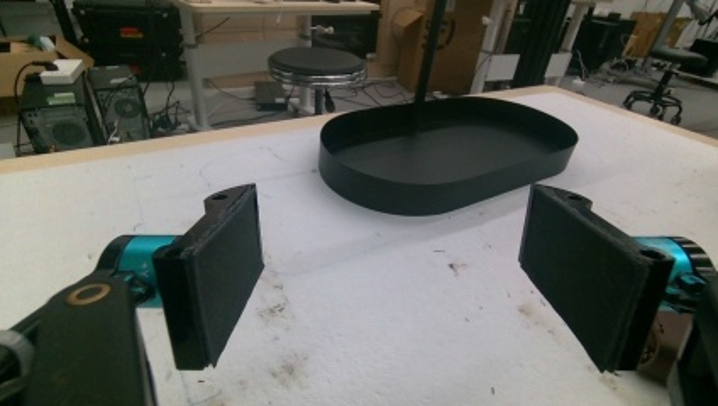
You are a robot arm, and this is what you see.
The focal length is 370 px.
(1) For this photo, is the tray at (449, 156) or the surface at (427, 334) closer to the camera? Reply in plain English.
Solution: The surface at (427, 334) is in front.
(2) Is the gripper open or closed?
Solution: Open
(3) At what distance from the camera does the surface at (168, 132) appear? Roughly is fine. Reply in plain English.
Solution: Its depth is about 71 inches.
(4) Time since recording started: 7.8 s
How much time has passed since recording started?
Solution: 7.8 seconds have passed since recording started.
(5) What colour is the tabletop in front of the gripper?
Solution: White
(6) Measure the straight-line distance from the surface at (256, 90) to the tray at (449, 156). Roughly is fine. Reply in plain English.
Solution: Best guess: 82 inches.
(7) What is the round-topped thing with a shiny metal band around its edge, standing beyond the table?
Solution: It is a stool with a round padded seat.
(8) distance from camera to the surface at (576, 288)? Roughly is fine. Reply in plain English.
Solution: Its depth is about 3 inches.
